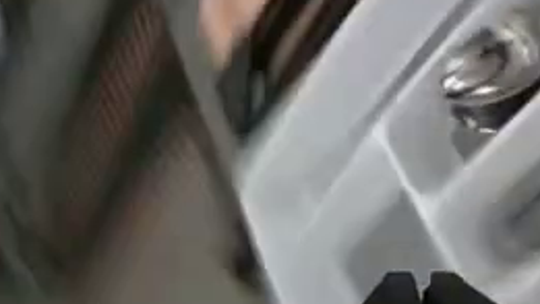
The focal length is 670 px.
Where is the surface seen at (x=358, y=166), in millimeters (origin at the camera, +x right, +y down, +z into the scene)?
(51, 8, 378)

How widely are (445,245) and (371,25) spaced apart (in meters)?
0.130

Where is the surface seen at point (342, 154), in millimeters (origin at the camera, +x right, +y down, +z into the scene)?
(47, 1, 424)

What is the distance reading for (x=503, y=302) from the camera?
0.932 feet

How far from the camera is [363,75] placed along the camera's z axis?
39.1 centimetres

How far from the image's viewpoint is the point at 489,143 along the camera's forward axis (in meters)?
0.297

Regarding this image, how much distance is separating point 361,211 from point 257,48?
0.572 ft

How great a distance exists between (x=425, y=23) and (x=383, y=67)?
0.142ft

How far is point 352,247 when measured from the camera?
425 mm

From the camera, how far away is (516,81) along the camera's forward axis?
29.5 centimetres

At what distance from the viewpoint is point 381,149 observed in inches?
14.22

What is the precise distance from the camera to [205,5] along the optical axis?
58.7 centimetres

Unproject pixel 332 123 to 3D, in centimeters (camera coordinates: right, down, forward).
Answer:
(4.0, -1.8, 41.7)

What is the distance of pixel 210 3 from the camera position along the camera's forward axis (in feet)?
1.914

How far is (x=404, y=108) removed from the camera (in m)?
0.346
